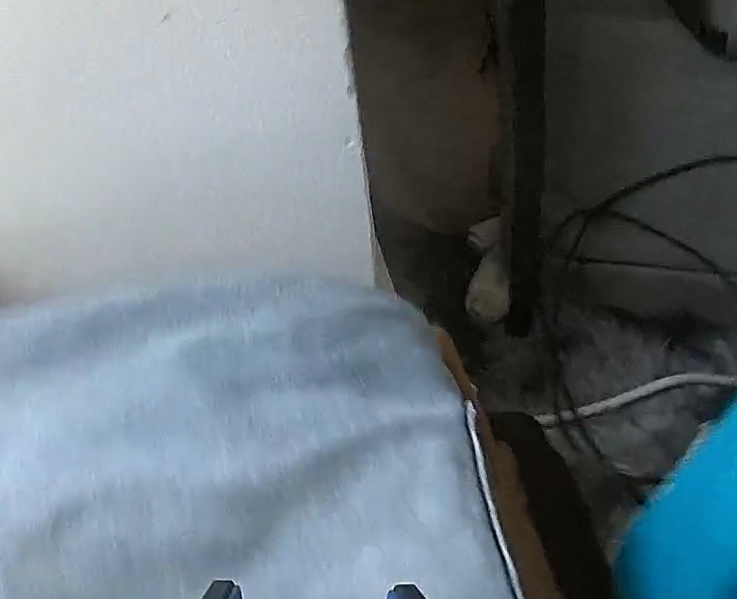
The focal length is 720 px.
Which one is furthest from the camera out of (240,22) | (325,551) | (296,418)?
(240,22)

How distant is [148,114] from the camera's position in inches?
11.34

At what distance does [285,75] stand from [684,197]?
1.044 ft

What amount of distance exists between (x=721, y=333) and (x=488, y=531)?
37.9cm

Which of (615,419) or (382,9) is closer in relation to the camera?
(615,419)

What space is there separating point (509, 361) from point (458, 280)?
98 mm

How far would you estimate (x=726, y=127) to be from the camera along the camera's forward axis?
0.450 metres

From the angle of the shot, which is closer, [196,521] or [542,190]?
[196,521]

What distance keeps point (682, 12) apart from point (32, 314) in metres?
0.434

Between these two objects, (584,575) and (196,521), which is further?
(584,575)

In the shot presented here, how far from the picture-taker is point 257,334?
0.254m

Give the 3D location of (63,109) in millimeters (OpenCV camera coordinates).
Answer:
(-126, -84, 278)

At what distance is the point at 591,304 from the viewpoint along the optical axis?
532mm

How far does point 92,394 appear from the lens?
240 millimetres

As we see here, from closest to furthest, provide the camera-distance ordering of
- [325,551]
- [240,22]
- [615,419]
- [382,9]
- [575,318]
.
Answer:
[325,551] → [240,22] → [615,419] → [575,318] → [382,9]

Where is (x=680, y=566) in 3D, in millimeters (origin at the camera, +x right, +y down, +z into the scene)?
(105, 84, 209)

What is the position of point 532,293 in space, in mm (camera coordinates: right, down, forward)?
(119, -7, 514)

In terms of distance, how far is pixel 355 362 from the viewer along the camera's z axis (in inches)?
9.83

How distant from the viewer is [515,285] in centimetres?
51.3

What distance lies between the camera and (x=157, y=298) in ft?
0.869

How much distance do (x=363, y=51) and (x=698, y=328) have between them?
355mm

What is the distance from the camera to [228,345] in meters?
0.251

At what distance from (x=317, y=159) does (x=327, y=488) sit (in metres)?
0.157
